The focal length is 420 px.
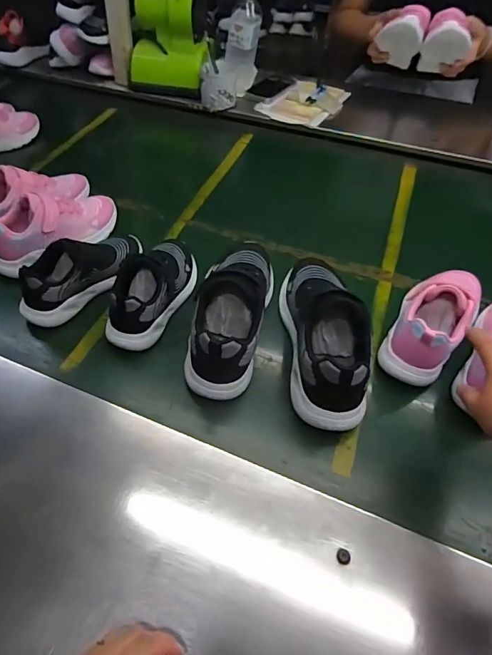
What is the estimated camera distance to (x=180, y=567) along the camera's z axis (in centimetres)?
36.9

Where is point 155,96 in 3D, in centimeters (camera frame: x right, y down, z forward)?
(-22.1, -55.6, 97.7)

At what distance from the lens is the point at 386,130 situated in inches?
41.06

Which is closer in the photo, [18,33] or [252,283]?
[252,283]

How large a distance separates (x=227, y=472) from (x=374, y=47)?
0.965 m

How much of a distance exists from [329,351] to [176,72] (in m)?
0.794

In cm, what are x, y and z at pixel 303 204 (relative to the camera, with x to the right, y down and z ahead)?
(14.0, -31.2, 107.1)

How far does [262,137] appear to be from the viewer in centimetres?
101.8

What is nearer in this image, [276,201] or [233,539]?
[233,539]

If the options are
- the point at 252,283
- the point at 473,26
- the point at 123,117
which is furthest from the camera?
the point at 123,117

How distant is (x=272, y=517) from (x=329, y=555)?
59 millimetres

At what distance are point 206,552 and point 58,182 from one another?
611 millimetres

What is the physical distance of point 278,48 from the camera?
1564 mm

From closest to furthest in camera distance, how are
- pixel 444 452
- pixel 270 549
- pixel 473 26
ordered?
pixel 270 549, pixel 444 452, pixel 473 26

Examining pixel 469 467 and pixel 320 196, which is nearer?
pixel 469 467

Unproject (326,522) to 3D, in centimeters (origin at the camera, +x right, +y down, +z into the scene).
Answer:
(7.4, 18.7, 41.3)

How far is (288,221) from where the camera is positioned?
3.574ft

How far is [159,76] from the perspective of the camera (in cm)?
95.9

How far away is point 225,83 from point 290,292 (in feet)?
1.970

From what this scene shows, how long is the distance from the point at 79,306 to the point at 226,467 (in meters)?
0.312

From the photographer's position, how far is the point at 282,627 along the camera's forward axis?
0.350 meters

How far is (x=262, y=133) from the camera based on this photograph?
1014mm

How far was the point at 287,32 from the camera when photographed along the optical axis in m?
1.553
